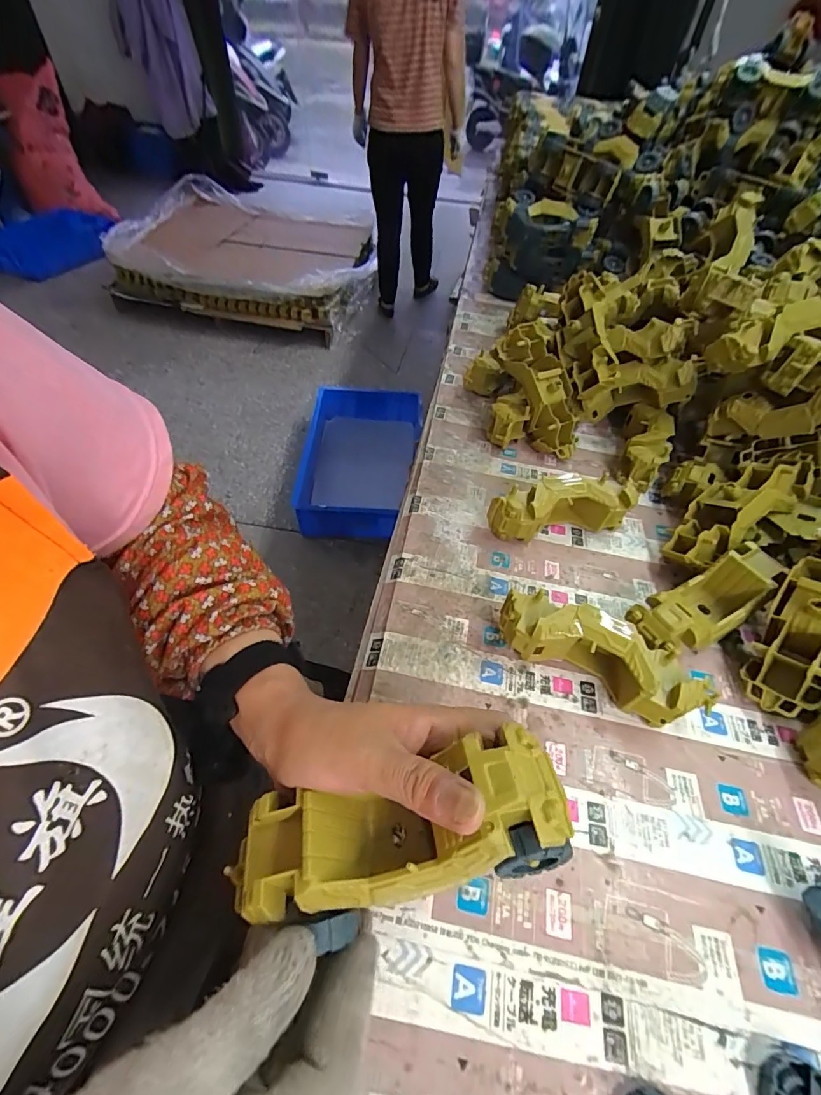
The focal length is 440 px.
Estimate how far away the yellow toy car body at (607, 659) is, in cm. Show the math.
Opposite edges: (504, 600), (710, 706)
Real span ≈ 19.5 cm
Span in pixels = √((710 − 504)² + (706 − 600)²) = 232 px
Depth = focal length × real span ÷ span in pixels = 440 × 19.5 ÷ 232 = 37.0 cm
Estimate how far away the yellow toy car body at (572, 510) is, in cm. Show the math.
Opposite edges: (487, 515), (638, 495)
Real span ≈ 16.9 cm
Span in pixels = √((638 − 487)² + (515 − 495)²) = 152 px
Depth = focal length × real span ÷ span in pixels = 440 × 16.9 ÷ 152 = 48.9 cm
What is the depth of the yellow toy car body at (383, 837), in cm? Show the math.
Opposite edges: (231, 867), (565, 791)
Real span ≈ 17.2 cm
Span in pixels = √((565 − 231)² + (867 − 791)²) = 343 px
Depth = focal length × real span ÷ span in pixels = 440 × 17.2 ÷ 343 = 22.1 cm
